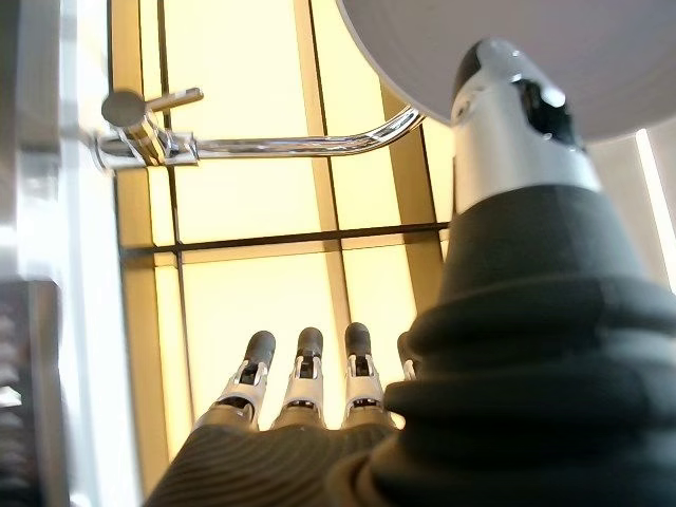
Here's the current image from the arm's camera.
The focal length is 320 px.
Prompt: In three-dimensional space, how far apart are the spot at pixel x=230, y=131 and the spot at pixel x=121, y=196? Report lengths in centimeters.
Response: A straight line from the spot at pixel x=230, y=131 to the spot at pixel x=121, y=196 would be 19.3 cm long.

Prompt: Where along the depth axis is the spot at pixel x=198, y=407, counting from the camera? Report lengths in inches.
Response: Looking through the camera, the spot at pixel x=198, y=407 is about 16.8 in away.

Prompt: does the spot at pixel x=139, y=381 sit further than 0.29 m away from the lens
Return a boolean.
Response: true

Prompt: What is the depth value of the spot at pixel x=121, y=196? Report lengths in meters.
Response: The spot at pixel x=121, y=196 has a depth from the camera of 0.387 m.

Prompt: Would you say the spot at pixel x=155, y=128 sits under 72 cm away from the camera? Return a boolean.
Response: true

